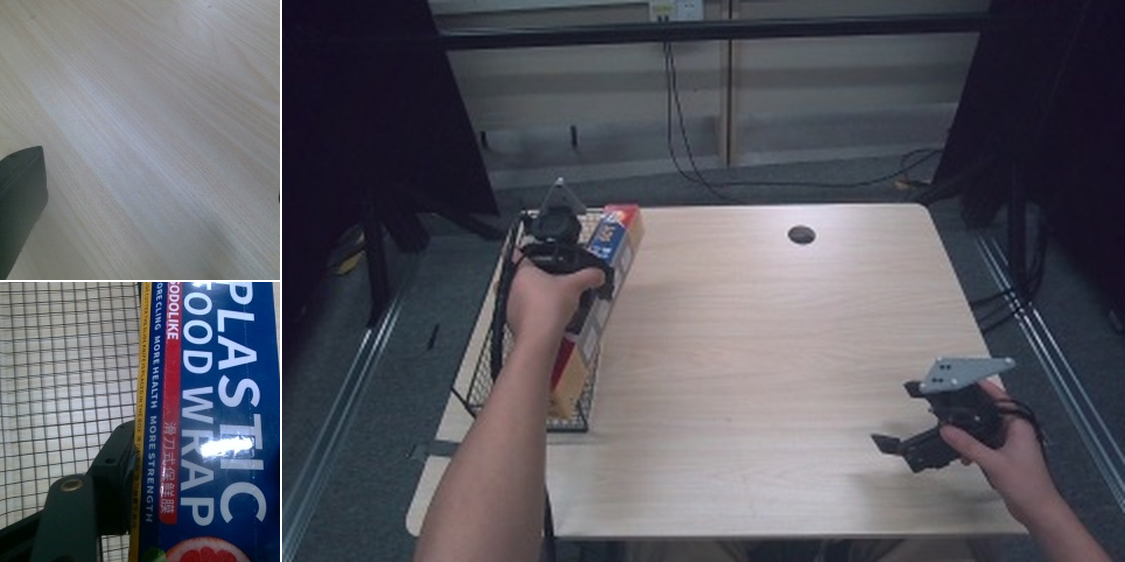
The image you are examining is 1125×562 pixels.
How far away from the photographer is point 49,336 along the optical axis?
0.918 ft

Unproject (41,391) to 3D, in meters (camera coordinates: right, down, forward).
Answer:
(-0.098, -0.031, 0.275)

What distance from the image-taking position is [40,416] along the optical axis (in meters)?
0.272

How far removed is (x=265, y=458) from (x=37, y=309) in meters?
0.283

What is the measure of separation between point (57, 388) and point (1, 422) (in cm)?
6.2

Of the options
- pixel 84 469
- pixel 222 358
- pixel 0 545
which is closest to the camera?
pixel 0 545

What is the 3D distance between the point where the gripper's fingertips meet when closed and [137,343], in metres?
0.189

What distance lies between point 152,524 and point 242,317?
8.1cm

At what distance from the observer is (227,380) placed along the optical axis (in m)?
0.086

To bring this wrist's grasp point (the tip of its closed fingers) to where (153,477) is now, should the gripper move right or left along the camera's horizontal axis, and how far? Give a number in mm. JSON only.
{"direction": "left", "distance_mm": 22}

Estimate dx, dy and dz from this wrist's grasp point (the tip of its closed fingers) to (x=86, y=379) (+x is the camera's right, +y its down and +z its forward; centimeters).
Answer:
(-8.0, -5.2, 16.3)

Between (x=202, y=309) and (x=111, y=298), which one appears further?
(x=111, y=298)

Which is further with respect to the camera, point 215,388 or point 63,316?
point 63,316

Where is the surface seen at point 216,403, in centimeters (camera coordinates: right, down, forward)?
(2.6, -0.6, 8.5)

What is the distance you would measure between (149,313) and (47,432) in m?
0.205

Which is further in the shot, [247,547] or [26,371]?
[26,371]

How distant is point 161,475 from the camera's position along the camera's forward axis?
8.1 centimetres

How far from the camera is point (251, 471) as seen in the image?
0.079 m

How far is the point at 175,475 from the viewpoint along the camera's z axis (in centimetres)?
8.0

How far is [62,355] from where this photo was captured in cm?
27.7

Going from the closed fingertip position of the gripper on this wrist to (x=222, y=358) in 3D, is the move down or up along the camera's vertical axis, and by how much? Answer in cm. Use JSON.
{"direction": "up", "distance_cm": 3.1}

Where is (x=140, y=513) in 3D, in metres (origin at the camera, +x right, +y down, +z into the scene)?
(0.000, 0.029, 0.080)

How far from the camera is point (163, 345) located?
90mm

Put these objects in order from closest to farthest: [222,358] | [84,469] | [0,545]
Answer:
[0,545] → [222,358] → [84,469]

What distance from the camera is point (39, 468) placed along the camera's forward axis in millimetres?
269

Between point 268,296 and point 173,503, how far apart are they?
0.090 m

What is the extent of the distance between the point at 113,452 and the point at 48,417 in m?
0.209
